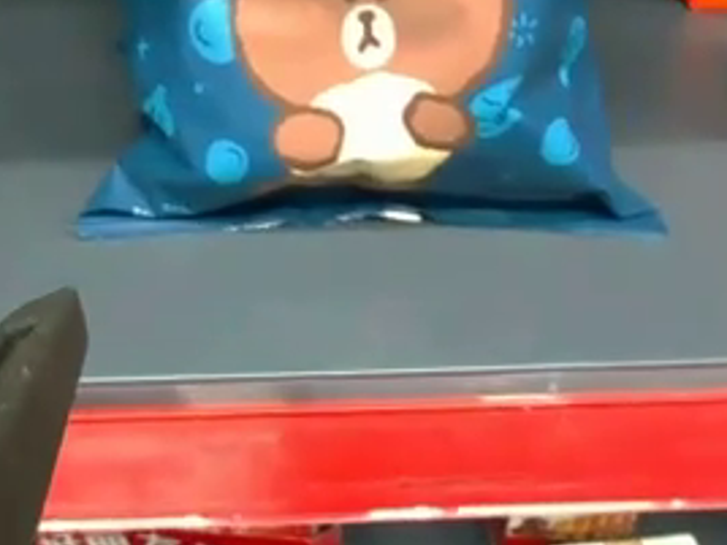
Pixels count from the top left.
**Question:** At what distance from the camera does pixel x=80, y=177 appear in meters?
**Answer:** 0.36 meters or so.

**Question:** Measure pixel x=44, y=250 to pixel x=351, y=505, straight line. (in meters)
**Answer:** About 0.14 meters apart.

**Question:** Tell me if pixel x=321, y=332 is nearer to the camera than 0.5 meters. Write 1 for yes and 0 for no.
**Answer:** 1

**Question:** what depth is pixel x=351, y=505 at
(in meters)
**Answer:** Maybe 0.28 meters.

